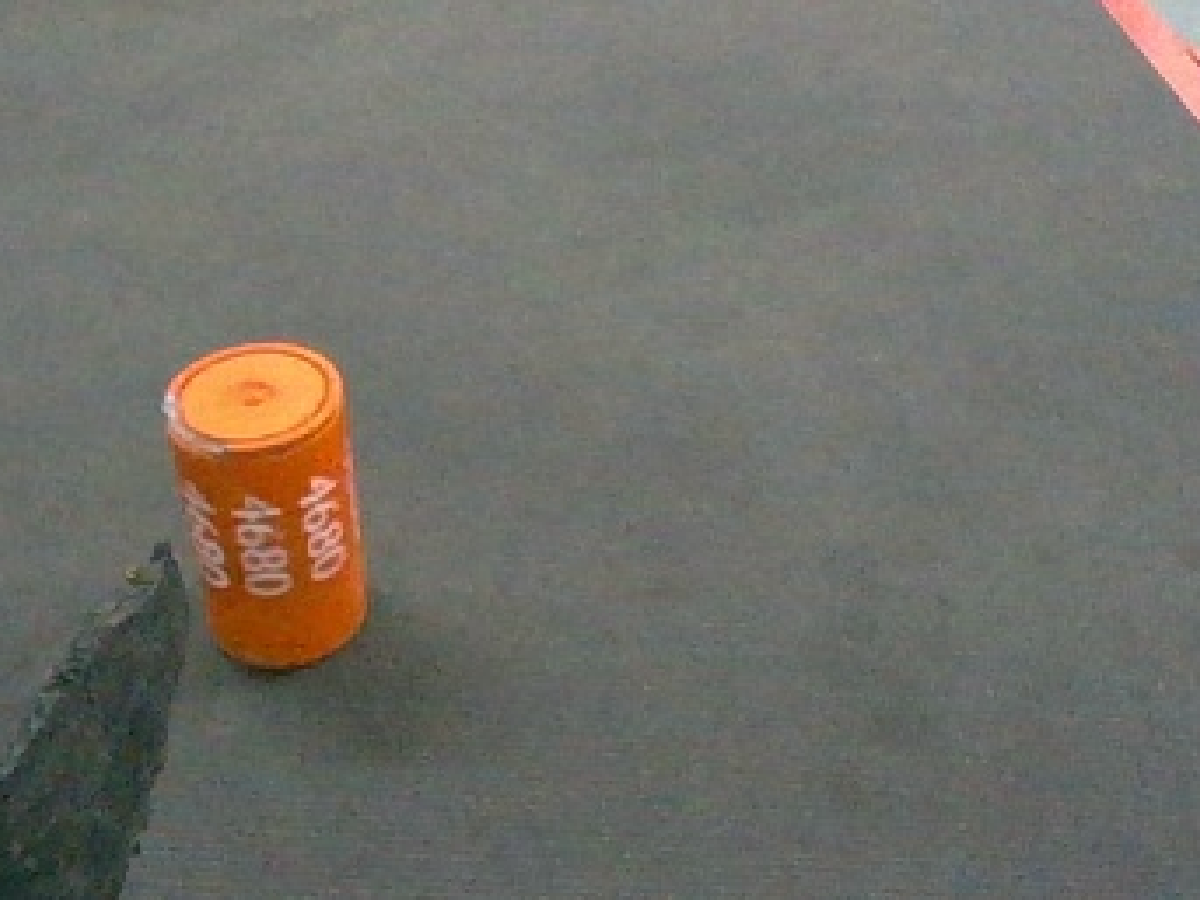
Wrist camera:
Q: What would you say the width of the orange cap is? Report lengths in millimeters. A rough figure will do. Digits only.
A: 44
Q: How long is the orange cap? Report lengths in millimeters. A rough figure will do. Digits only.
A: 91
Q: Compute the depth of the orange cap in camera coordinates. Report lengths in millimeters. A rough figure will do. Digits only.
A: 357
